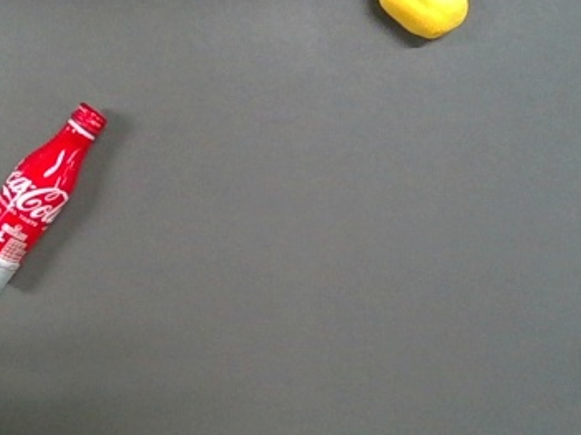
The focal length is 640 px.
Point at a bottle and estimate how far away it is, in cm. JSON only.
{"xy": [35, 192], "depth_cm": 53.4}
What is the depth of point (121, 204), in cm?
59.1
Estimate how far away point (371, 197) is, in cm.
59.0
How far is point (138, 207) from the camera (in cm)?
59.2
